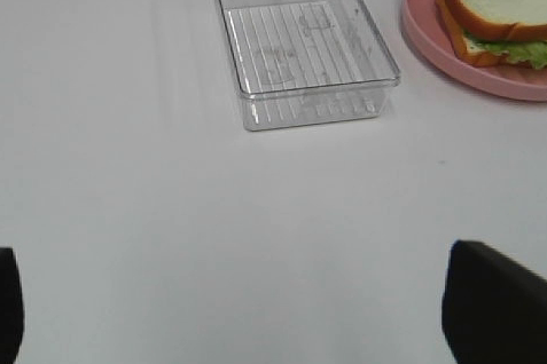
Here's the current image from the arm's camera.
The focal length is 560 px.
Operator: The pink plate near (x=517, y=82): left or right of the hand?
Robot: Right!
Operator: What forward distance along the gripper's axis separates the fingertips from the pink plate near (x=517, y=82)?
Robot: Around 14.4 in to go.
